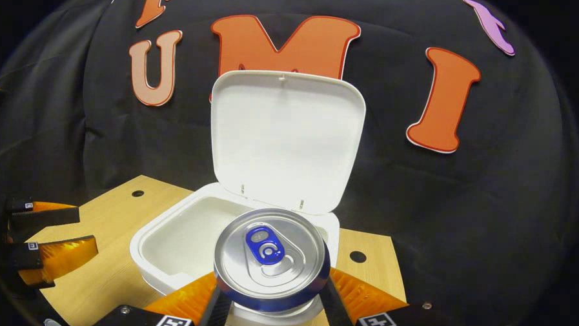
(1) What's the depth to the surface at (329, 66)? [centimetres]
Solution: 40 cm
(2) Estimate the distance between the camera and the bin @ (180, 246). [centimetres]
Solution: 23 cm
(3) Looking at this photo, is the surface at (190, 305) farther from the camera than the lid @ (286, 140)? Answer yes or no.
Solution: No
